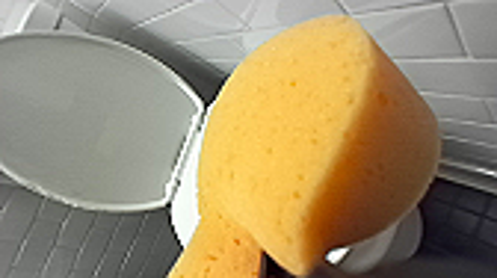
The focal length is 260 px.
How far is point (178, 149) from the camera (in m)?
0.652
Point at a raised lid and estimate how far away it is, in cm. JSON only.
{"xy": [81, 119], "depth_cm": 56.8}
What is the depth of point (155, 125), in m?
0.636
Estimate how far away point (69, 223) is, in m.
0.801
